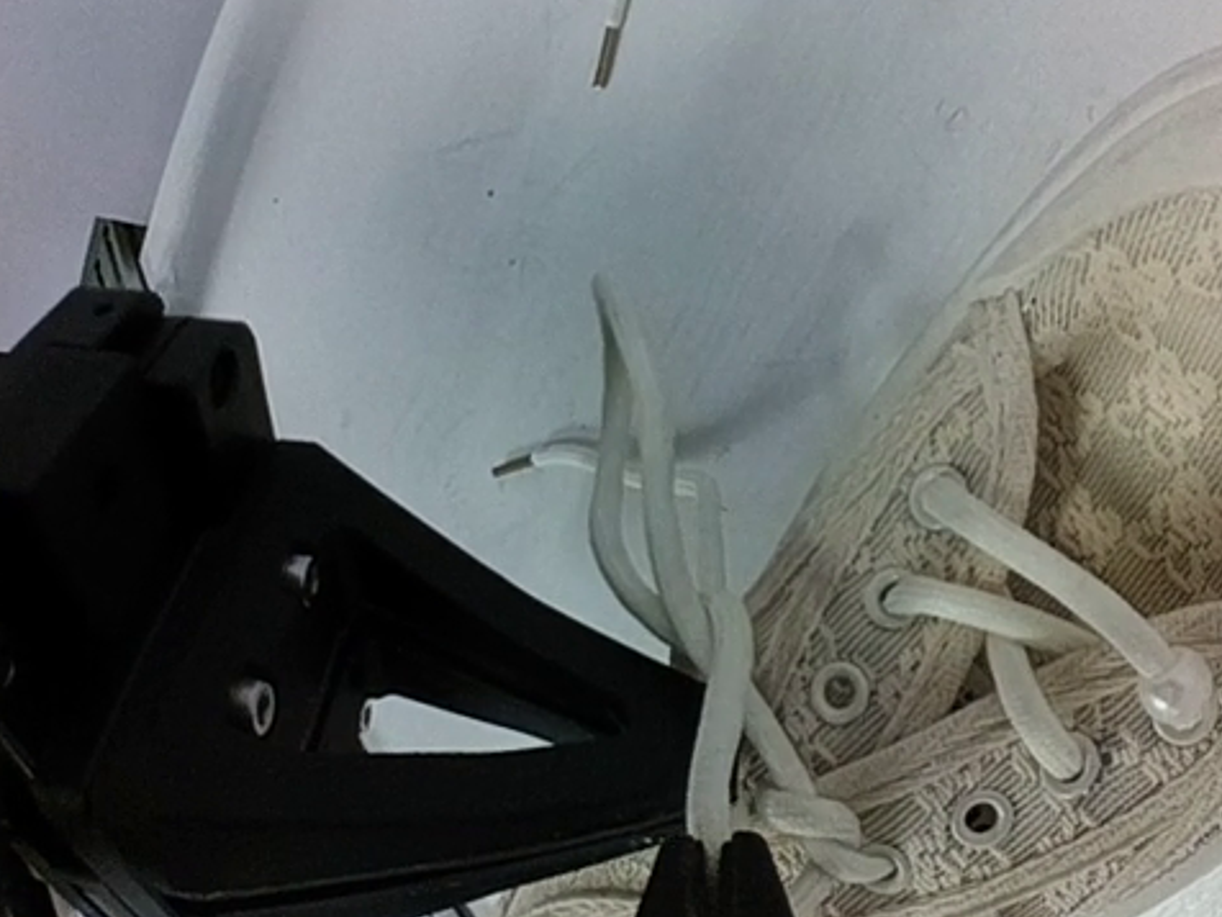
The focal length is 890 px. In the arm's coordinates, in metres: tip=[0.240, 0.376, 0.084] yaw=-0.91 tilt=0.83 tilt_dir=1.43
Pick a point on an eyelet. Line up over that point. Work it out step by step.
Eyelet: at (843, 684)
Going straight down, the gripper lands at: (738, 862)
Offset right in the picture ≈ -0.004 m
Offset up in the picture ≈ 0.017 m
Picture right, in the arm's axes = (cos(yaw), sin(yaw)) = (cos(-0.91), sin(-0.91)) = (0.614, -0.790)
Picture up, in the arm's axes = (-sin(yaw), cos(yaw)) = (0.790, 0.614)
Move = offset right × picture right + offset up × picture up = -0.004 × (0.614, -0.790) + 0.017 × (0.790, 0.614) = (0.011, 0.014) m
Goal = tip + move = (0.240, 0.376) + (0.011, 0.014) = (0.251, 0.390) m
Length of the move = √(0.011² + 0.014²) = 0.018 m
Lined up before moving (within 0.02 m)? 0.018 < 0.02, so yes
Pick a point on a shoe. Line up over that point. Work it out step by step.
Shoe: at (1156, 520)
Going straight down, the gripper lands at: (738, 862)
Offset right in the picture ≈ 0.036 m
Offset up in the picture ≈ 0.039 m
Picture right, in the arm's axes = (cos(yaw), sin(yaw)) = (cos(-0.91), sin(-0.91)) = (0.614, -0.790)
Picture up, in the arm's axes = (-sin(yaw), cos(yaw)) = (0.790, 0.614)
Move = offset right × picture right + offset up × picture up = 0.036 × (0.614, -0.790) + 0.039 × (0.790, 0.614) = (0.053, -0.004) m
Goal = tip + move = (0.240, 0.376) + (0.053, -0.004) = (0.293, 0.372) m
Length of the move = √(0.053² + (-0.004)²) = 0.053 m
Lined up before moving (within 0.02 m)? 0.053 ≥ 0.02, so no
